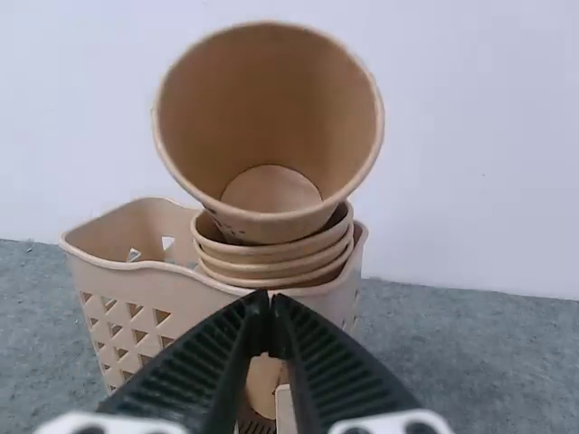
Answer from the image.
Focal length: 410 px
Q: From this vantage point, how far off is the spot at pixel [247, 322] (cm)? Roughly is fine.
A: 11cm.
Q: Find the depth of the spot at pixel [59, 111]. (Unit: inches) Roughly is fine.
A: Approximately 19in.
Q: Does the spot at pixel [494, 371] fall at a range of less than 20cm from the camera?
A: no
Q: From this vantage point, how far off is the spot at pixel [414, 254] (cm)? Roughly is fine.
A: 49cm from the camera.
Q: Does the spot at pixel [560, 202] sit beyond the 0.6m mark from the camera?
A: no
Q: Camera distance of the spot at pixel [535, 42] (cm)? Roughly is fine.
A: 38cm from the camera.
